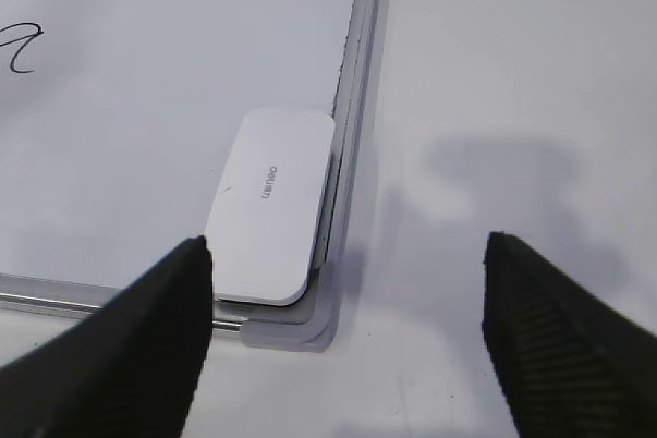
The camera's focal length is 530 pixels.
Operator: Give me the range from the camera to the blackboard at [165, 46].
A: 4.0 in
B: 8.2 in
C: 16.8 in
Robot: C: 16.8 in
Operator: What's the approach-axis offset to the eraser at [274, 203] from the fingertips?
A: 6.6 in
B: 3.2 in
Robot: A: 6.6 in
Operator: The eraser at [274, 203]: left or right of the hand?
A: left
B: right
Robot: A: left
